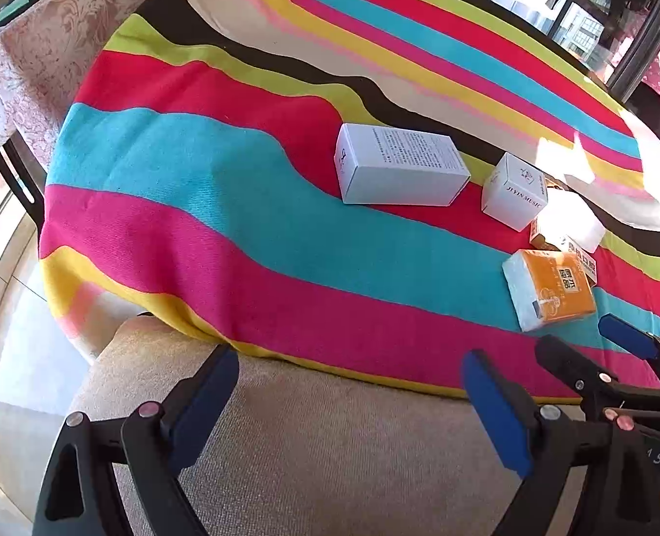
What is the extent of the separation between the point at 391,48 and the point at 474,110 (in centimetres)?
13.7

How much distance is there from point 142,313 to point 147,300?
38 millimetres

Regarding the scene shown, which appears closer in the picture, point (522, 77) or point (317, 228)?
point (317, 228)

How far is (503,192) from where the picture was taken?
0.189m

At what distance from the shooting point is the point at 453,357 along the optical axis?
0.151 m

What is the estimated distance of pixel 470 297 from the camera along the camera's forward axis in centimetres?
17.2

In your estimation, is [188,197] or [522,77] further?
[522,77]

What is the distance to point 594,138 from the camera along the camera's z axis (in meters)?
0.336

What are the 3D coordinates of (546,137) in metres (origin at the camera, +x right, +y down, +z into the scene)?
(0.316, -0.194, 0.325)

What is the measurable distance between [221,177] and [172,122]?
53 millimetres

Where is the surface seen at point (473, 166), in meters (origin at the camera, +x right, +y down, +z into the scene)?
(0.131, -0.095, 0.243)

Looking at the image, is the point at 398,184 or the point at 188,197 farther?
the point at 398,184

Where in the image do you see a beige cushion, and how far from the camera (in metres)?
[322, 449], 0.111 metres

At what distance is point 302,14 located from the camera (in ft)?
0.872

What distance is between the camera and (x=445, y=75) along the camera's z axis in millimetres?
325

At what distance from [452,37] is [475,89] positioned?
0.109 metres

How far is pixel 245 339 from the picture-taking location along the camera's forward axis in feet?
0.456

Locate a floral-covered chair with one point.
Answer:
(20, 69)

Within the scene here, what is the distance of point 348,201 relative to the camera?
0.608ft
